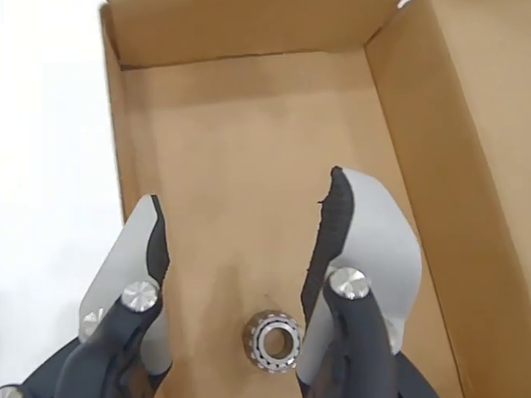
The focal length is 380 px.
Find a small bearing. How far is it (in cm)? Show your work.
Pixel: (271, 335)
Edges: (271, 311), (271, 372)
Apparent span = 372 - 311 = 61 px
Real span: about 3.6 cm
Depth = focal length * real span / apparent span = 380 * 3.6 / 61 = 22.4 cm
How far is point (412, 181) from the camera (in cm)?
27.5
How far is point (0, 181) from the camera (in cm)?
25.5
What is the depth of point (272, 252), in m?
0.26
